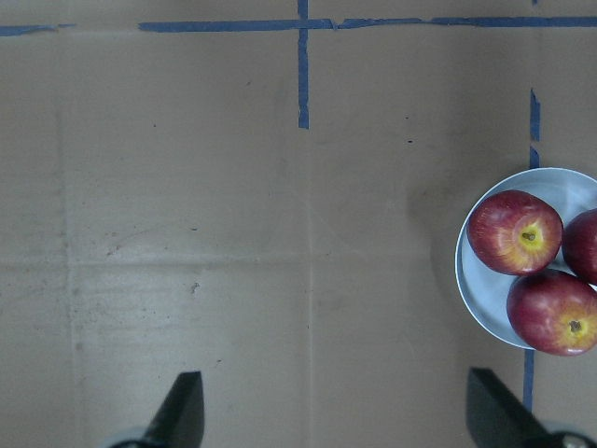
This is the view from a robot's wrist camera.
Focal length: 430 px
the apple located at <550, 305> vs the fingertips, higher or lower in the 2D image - higher
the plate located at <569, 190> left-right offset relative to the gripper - right 258mm
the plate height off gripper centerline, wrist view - up 64mm
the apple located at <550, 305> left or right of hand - right
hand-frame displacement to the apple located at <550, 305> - right 214mm; down 39mm; forward 231mm
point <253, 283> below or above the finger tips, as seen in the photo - above
